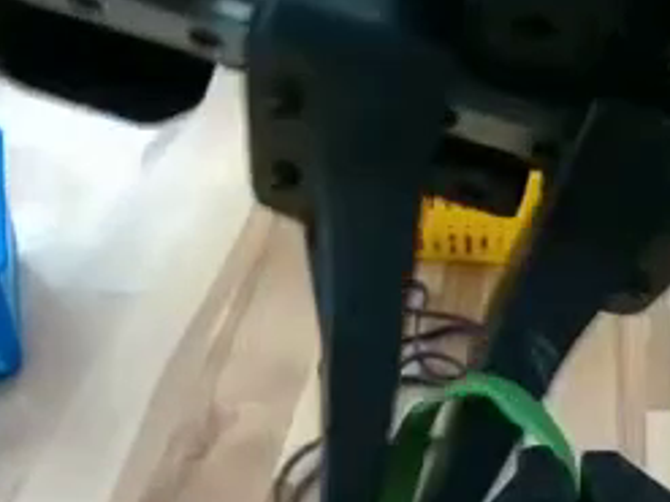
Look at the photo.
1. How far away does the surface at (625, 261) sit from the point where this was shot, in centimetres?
Measured from the camera, the surface at (625, 261) is 13cm away.
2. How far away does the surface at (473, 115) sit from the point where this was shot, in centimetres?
Measured from the camera, the surface at (473, 115) is 14cm away.
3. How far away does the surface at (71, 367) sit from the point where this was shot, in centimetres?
Measured from the camera, the surface at (71, 367) is 37cm away.
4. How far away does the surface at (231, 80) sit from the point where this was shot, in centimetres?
Measured from the camera, the surface at (231, 80) is 55cm away.
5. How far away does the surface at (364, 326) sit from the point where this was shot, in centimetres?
Measured from the camera, the surface at (364, 326) is 13cm away.
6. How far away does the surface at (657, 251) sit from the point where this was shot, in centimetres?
Measured from the camera, the surface at (657, 251) is 14cm away.
